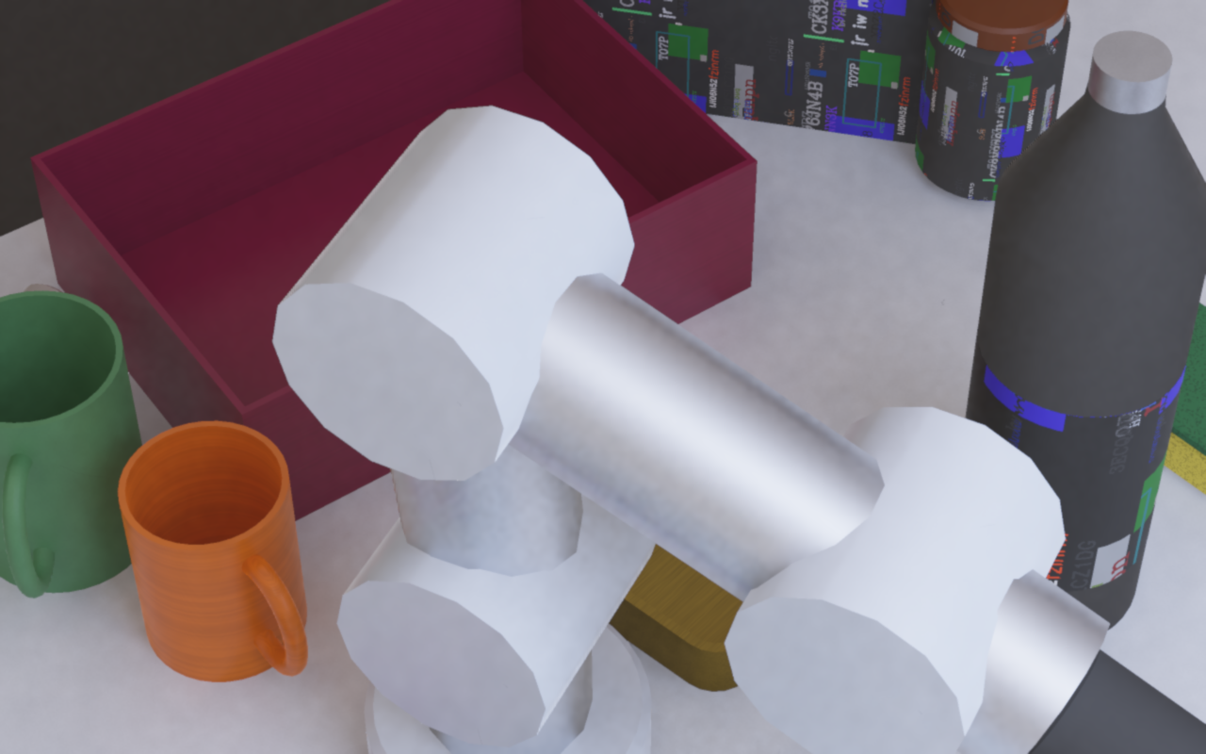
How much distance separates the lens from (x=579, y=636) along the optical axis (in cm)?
108.0

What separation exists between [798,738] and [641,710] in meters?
0.16

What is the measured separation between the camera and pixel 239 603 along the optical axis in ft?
3.90

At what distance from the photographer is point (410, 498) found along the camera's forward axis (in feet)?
3.42

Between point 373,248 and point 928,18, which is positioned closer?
point 373,248

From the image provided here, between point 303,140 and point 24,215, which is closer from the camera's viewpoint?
point 303,140

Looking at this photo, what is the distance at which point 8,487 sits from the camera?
1175mm

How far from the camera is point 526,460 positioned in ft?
3.35

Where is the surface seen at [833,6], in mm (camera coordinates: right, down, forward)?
(119, -191, 1407)

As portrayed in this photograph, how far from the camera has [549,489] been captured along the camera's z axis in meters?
1.04

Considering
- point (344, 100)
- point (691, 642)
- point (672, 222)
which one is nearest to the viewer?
point (691, 642)

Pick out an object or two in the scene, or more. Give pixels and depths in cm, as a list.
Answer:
- bottle [1095, 312]: 107.7 cm

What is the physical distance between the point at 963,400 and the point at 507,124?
0.42m

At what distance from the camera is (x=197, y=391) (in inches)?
49.70

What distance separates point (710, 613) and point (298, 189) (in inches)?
13.84

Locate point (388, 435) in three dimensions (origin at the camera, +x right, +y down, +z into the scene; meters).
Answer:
(-0.078, 0.021, 0.990)

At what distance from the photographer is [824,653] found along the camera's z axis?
3.216 feet

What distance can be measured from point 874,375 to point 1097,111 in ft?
1.07
